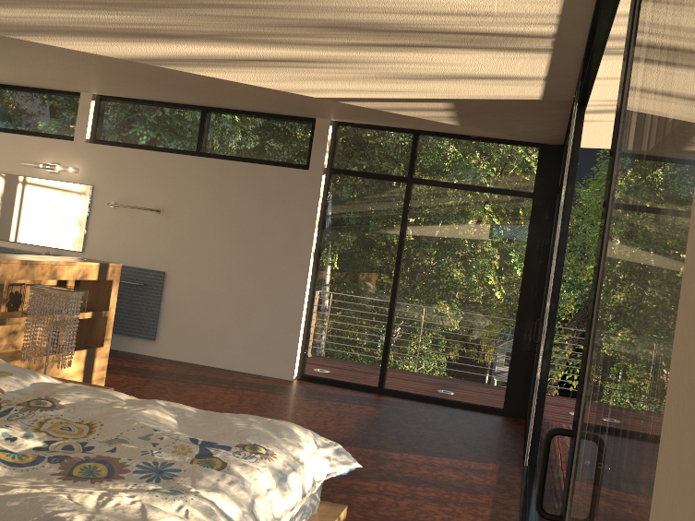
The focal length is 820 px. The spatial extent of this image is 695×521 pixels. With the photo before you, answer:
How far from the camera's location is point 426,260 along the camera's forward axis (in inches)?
296

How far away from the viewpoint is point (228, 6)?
354 cm

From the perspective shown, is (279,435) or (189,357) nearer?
(279,435)

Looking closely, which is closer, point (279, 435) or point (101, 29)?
point (279, 435)

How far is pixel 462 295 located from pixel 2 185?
475 cm

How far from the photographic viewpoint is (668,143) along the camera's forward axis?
0.81m

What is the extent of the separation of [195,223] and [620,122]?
22.3ft

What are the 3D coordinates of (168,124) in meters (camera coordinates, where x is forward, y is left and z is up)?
(8.10, 1.76, 1.35)

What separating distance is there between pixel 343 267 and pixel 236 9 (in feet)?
14.1

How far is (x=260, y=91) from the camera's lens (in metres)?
5.40

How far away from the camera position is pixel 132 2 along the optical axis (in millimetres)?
3478

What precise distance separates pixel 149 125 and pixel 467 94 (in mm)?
3989

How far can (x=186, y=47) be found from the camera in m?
4.16

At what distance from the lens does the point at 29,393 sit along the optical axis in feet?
9.93

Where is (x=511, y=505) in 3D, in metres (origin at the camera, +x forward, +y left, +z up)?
(4.50, -0.91, -1.36)

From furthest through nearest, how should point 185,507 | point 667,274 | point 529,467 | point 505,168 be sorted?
point 505,168
point 529,467
point 185,507
point 667,274

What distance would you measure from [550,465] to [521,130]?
8.69 ft

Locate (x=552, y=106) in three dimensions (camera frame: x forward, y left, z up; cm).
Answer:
(563, -143, 108)

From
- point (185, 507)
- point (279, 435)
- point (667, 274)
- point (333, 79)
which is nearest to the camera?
point (667, 274)

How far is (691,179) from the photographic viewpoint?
25.6 inches

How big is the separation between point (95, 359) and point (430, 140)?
3.68m

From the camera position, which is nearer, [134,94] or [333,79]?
[333,79]

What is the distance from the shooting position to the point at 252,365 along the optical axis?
7.76 metres
